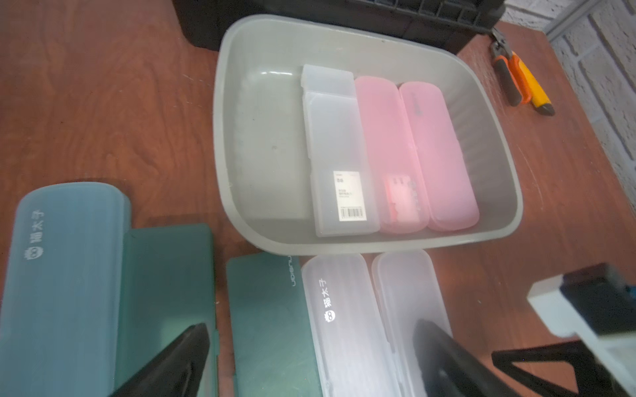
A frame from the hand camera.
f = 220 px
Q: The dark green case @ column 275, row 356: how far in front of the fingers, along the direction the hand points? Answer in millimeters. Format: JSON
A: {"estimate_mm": 53}
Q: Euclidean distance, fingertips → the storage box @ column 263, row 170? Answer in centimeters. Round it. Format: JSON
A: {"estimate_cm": 19}
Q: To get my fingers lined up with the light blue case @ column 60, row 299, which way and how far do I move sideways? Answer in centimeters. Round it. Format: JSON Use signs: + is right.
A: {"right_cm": -20}
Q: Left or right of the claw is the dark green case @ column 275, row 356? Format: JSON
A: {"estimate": "left"}
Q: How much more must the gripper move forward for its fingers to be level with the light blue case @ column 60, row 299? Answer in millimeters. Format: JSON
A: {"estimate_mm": 62}
